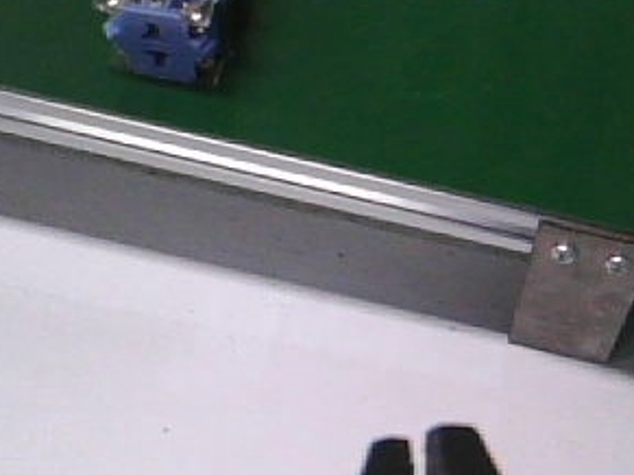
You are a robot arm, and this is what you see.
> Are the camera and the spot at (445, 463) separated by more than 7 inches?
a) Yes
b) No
b
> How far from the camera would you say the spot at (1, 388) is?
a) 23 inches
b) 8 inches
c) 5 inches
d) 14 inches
d
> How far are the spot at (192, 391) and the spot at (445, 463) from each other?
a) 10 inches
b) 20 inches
a
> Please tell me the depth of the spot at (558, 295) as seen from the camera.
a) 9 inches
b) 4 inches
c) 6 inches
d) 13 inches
d
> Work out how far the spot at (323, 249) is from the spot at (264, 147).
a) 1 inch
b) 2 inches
b
